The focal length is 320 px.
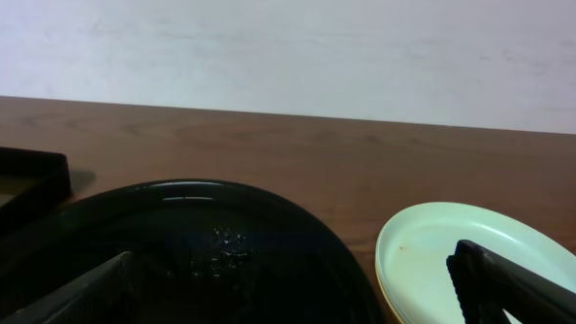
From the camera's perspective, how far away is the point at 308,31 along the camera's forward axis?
527 millimetres

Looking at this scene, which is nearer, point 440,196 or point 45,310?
point 45,310

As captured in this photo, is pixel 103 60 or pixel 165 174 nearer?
pixel 165 174

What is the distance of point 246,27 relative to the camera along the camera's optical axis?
0.532 m

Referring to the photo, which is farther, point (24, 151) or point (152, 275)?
point (24, 151)

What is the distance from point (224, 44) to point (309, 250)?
402 millimetres

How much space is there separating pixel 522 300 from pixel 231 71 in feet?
1.847

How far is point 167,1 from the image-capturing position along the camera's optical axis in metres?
0.523

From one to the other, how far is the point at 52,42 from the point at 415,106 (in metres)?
0.686

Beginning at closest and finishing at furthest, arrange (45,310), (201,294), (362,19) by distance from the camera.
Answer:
(45,310) < (201,294) < (362,19)

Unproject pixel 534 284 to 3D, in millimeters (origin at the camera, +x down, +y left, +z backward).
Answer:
(26, -52, -67)

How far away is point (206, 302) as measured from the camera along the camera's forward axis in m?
0.264

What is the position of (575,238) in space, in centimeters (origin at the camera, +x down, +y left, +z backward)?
(8.5, -32.2, -35.1)

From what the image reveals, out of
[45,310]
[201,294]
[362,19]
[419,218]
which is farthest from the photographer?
[362,19]

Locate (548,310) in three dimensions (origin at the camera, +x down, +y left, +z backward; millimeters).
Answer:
(29, -51, -61)

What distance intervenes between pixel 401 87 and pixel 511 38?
18.3 centimetres

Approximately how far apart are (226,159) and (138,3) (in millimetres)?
322

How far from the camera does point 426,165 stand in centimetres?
47.1

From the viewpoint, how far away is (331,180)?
1.399ft

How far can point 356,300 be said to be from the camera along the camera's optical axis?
0.262 metres

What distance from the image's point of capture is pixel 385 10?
19.71 inches

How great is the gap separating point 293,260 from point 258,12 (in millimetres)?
409

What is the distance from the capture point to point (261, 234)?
1.084 ft
